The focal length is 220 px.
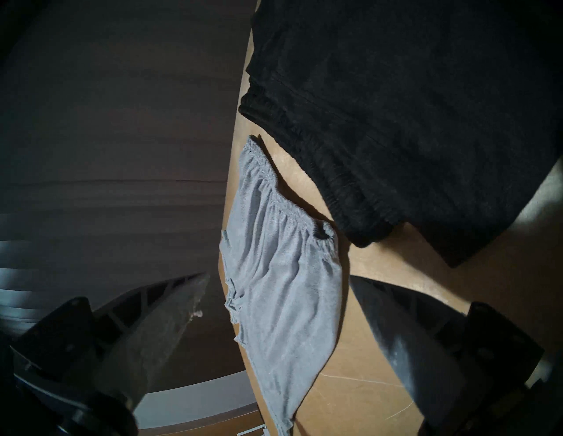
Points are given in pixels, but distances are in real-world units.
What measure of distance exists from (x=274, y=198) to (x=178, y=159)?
2.848 feet

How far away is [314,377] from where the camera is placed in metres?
0.235

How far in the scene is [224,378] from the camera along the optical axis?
1204 millimetres

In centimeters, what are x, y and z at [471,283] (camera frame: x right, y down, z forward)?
(10.4, 3.6, 9.9)

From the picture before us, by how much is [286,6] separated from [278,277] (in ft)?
1.087

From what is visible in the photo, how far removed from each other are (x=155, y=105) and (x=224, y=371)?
6.993 ft

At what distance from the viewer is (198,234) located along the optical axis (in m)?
1.251

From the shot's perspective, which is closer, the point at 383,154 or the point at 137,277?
the point at 383,154

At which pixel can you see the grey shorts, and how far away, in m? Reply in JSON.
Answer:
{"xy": [283, 288], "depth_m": 0.274}

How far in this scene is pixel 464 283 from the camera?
102mm

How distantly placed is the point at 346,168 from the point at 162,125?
95.2 centimetres

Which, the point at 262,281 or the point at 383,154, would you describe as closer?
the point at 383,154

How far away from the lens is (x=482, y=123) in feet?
0.251

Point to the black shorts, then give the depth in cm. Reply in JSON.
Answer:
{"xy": [396, 122], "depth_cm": 11.7}

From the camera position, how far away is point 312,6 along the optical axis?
0.468 feet

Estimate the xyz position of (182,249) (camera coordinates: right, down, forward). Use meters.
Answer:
(-0.584, 0.201, 1.270)

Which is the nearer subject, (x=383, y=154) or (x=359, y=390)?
(x=383, y=154)

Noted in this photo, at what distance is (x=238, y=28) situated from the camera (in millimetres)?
725

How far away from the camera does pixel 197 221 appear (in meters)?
1.199
